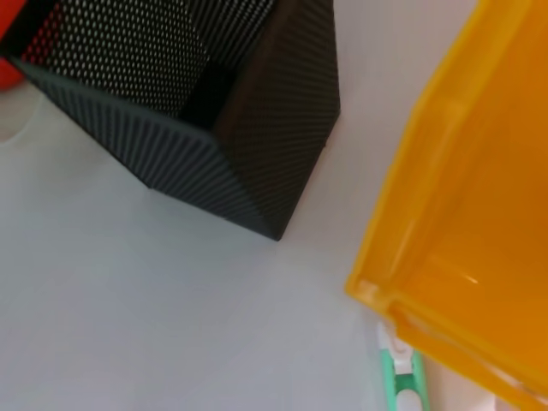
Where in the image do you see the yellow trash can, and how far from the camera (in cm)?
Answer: (462, 214), 22 centimetres
